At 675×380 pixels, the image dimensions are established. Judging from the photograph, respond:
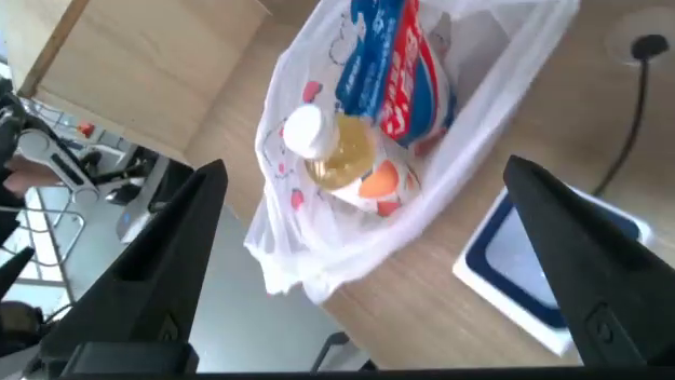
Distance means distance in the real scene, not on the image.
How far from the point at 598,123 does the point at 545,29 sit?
0.092m

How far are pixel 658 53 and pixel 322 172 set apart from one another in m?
0.296

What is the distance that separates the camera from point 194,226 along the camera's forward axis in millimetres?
99

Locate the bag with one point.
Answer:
(314, 245)

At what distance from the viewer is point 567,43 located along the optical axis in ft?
1.094

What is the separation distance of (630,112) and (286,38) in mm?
499

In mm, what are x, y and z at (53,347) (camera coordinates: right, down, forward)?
(-51, 28, 63)

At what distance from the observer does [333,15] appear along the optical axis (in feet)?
1.024

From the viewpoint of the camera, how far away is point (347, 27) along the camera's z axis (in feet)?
1.042

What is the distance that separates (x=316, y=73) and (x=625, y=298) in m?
0.307

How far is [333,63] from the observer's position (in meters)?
0.333

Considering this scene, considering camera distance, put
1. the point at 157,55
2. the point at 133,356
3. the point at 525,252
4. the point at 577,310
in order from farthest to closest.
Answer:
the point at 157,55, the point at 525,252, the point at 577,310, the point at 133,356

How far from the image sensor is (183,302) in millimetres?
90

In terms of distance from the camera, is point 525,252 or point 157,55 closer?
point 525,252

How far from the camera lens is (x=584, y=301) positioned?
8.5cm

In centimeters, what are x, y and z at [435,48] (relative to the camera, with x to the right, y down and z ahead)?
(9.9, -14.3, 35.3)

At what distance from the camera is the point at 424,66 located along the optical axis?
34.2 cm

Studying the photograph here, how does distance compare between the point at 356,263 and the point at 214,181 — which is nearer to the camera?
the point at 214,181
